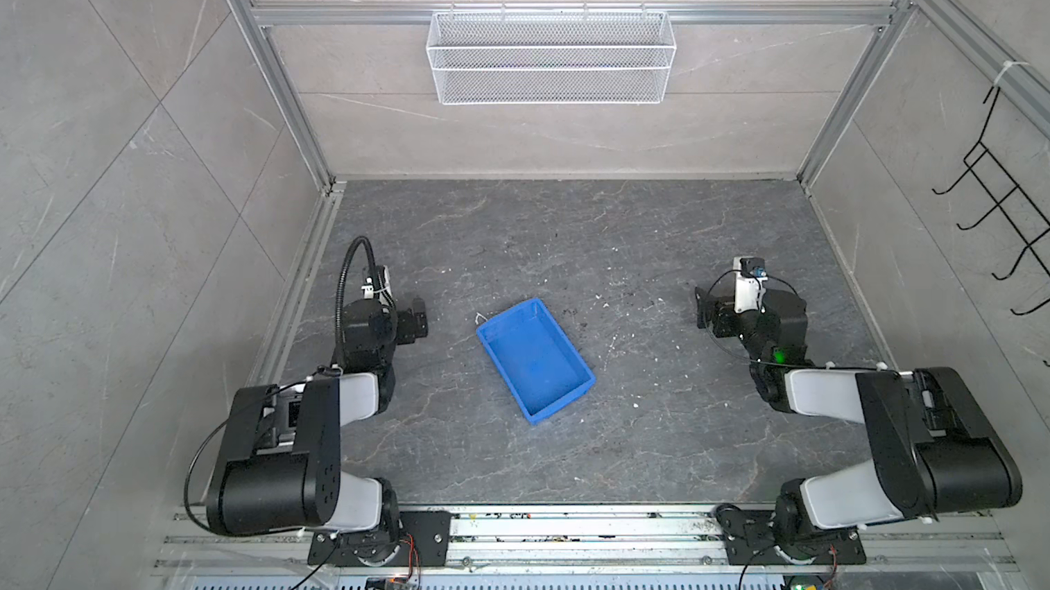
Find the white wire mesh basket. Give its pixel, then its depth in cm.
(503, 53), 92.8 cm
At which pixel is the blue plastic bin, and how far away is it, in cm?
(527, 346), 94.1 cm
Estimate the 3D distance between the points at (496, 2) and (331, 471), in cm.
79.1
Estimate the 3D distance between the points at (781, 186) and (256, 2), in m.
1.20
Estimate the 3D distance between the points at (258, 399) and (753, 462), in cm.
73.6
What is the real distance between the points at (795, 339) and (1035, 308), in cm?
31.3
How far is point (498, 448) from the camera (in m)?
0.83
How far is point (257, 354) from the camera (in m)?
0.99
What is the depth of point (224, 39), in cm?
89.8
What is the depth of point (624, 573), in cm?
73.0
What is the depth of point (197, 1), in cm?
83.6
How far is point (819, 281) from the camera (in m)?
1.05
